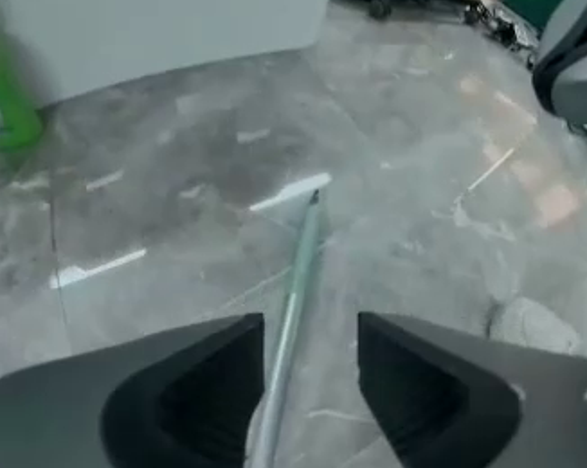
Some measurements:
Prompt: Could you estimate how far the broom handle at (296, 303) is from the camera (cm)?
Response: 24.4

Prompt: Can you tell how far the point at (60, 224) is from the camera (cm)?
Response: 24.7

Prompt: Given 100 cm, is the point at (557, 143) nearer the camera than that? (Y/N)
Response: Y

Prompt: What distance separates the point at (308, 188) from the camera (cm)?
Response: 30.9

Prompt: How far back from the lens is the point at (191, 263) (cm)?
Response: 25.5

